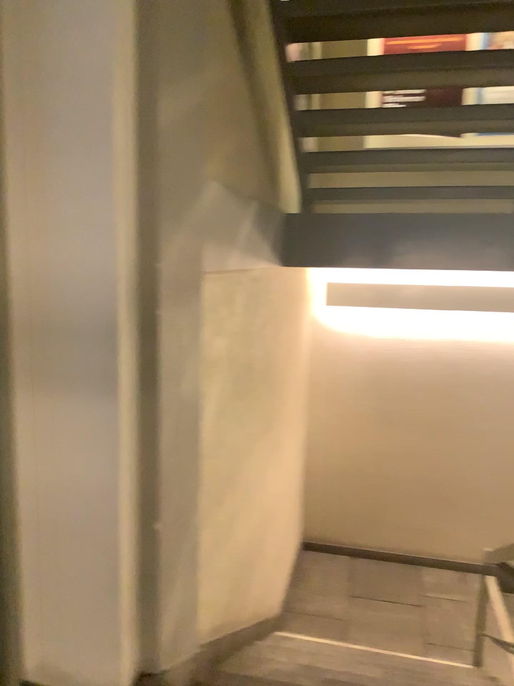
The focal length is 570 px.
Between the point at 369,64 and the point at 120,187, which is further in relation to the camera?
the point at 369,64

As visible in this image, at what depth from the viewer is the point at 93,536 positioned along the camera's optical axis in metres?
1.80

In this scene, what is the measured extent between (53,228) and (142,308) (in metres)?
0.35

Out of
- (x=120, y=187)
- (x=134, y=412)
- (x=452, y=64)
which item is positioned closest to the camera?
(x=120, y=187)

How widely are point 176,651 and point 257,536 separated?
1.24m

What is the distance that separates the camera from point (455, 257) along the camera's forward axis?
3.64m

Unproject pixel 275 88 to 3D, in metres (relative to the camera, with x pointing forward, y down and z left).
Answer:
(2.93, -1.27, -0.10)

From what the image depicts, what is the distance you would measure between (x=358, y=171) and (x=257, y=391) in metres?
1.49

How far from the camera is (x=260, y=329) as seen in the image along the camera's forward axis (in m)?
3.27

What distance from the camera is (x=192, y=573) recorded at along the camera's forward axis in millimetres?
2102

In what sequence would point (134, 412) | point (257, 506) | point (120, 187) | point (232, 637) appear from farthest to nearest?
point (257, 506)
point (232, 637)
point (134, 412)
point (120, 187)

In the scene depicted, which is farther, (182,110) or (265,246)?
(265,246)

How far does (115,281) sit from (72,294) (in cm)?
15

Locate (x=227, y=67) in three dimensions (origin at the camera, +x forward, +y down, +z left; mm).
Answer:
(2436, -1144, 121)

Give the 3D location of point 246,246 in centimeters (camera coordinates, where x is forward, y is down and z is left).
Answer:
(265, -41, 4)

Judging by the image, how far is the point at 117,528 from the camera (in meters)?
1.76

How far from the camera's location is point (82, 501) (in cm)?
179

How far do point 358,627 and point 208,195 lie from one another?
10.4ft

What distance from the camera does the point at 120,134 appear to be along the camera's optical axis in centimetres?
161

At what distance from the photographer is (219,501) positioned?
2572mm

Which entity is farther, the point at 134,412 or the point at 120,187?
the point at 134,412

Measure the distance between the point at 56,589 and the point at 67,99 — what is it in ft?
5.00

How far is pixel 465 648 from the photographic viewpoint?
3744 millimetres
